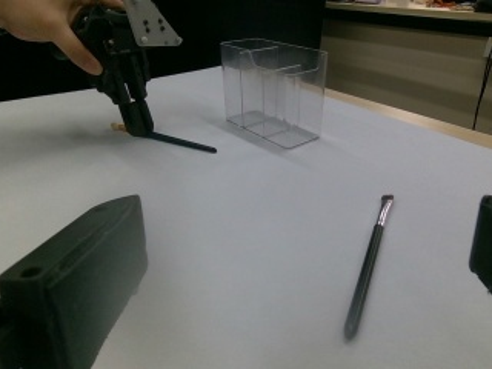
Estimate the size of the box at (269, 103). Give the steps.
Actual span ≈ 12.2 cm
Edge pixels: (267, 139), (275, 42)
Span in the image = sqrt((275 - 267)^2 + (139 - 42)^2) = 97 px
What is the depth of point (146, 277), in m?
0.216
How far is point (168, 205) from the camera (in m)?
0.285
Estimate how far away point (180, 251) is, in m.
0.238
